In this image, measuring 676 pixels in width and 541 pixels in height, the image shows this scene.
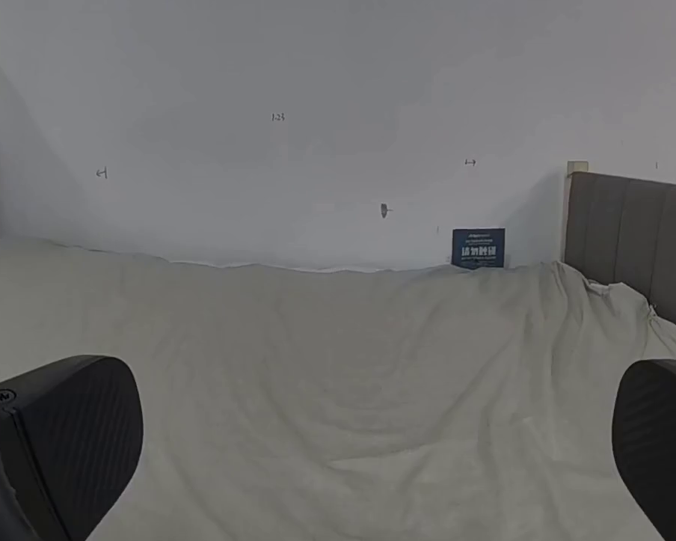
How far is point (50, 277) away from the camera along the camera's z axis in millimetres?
994

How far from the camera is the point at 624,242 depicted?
85.8cm

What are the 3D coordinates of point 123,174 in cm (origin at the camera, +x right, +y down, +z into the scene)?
(-73.7, -28.4, 131.3)

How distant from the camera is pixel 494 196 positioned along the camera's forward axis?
4.208 ft

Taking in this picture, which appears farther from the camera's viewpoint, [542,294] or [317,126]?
[317,126]

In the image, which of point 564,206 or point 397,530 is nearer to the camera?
point 397,530

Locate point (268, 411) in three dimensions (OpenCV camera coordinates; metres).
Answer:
(-0.100, 0.206, 0.598)

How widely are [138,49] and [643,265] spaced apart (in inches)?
62.54

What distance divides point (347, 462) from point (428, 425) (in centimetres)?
12.7

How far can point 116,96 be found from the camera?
1241 mm

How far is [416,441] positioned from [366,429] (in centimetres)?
6.8

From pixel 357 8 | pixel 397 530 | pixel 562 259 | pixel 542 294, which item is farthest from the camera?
pixel 562 259

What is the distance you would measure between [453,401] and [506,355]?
173mm

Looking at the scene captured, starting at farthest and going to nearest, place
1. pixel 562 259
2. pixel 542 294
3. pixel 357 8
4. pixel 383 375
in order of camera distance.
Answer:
pixel 562 259, pixel 357 8, pixel 542 294, pixel 383 375

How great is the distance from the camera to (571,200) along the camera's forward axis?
1.149 meters

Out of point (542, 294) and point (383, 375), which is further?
point (542, 294)

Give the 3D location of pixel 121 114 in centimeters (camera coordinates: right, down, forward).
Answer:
(-74.8, -47.8, 125.8)

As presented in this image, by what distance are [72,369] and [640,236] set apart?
1.020 meters

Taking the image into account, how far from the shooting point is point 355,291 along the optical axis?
1082 mm

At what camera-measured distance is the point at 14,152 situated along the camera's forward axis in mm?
1317

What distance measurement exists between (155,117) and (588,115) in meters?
1.459

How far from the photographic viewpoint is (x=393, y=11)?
112.6 cm

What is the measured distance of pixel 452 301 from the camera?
994 millimetres
